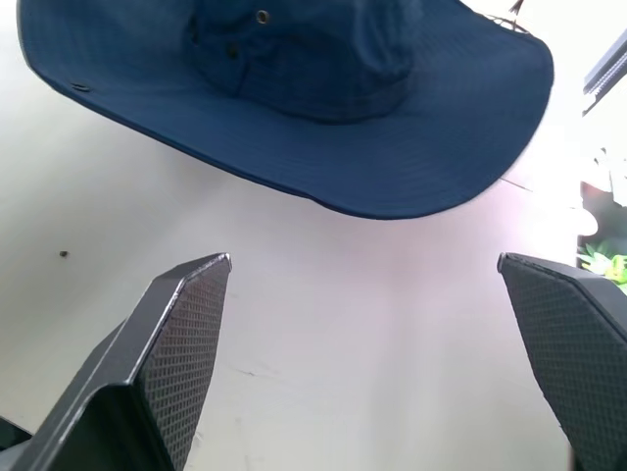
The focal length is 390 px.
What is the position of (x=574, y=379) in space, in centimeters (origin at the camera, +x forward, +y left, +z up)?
(7.1, -5.0, -2.7)

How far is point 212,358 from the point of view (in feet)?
0.286

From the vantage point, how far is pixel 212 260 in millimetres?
89

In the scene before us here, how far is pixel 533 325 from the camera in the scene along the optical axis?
0.086m

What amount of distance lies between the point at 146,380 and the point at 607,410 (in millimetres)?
75

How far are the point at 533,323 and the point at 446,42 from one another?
8.61 inches

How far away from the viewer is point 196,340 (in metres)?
0.077

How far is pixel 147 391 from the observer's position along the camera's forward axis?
2.31 inches

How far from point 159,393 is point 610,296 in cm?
8.0

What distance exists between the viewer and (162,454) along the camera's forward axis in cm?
6.3

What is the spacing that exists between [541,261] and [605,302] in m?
0.021

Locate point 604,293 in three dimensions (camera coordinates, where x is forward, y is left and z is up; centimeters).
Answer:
(6.9, -5.4, -1.1)

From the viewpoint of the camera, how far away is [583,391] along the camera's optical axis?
2.72 inches

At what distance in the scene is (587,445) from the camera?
0.068 m

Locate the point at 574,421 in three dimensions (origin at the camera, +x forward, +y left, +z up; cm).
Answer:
(7.1, -5.0, -3.5)

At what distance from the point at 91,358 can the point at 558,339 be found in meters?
0.086

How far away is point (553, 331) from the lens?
0.258 feet
